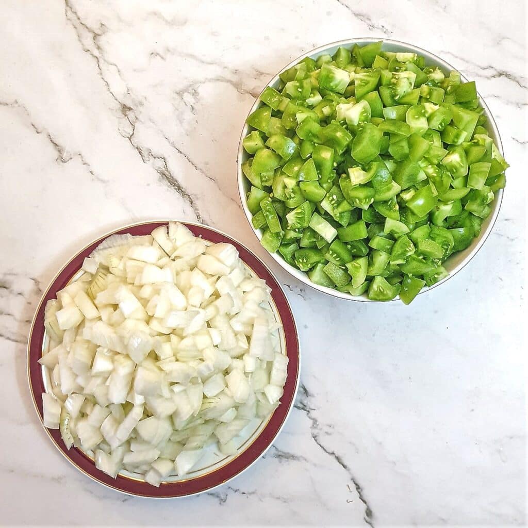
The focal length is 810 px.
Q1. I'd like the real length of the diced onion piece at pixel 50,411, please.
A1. 3.4 cm.

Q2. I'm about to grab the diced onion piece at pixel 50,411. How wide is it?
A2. 1.5 cm.

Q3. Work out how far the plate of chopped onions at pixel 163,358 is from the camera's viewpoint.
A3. 69.9 cm.

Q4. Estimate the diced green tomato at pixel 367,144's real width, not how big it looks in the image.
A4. 3.2 cm.

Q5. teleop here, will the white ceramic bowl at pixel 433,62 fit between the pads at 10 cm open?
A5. No.

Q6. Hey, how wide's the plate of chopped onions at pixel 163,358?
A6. 25.2 cm.

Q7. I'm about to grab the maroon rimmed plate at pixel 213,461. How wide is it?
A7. 25.3 cm.

